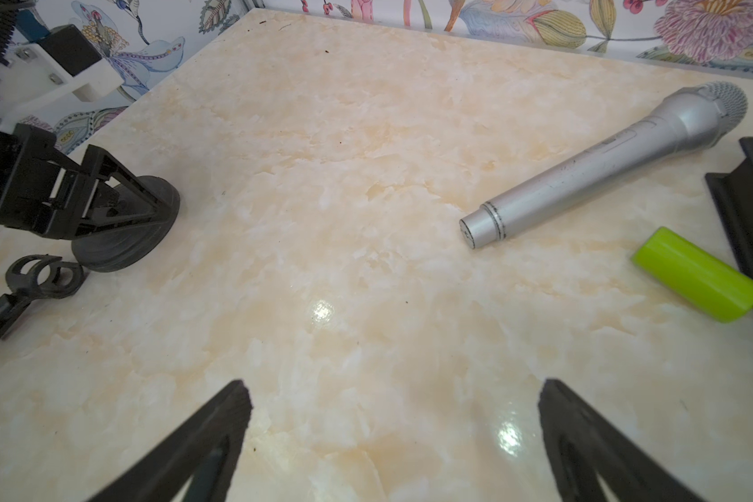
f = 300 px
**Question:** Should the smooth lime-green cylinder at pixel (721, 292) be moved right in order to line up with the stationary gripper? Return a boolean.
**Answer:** false

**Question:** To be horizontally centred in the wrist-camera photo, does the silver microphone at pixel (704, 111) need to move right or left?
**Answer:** left

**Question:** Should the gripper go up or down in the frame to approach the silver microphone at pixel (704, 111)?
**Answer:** up

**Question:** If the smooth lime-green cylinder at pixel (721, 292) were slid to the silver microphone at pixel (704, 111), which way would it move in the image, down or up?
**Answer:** up

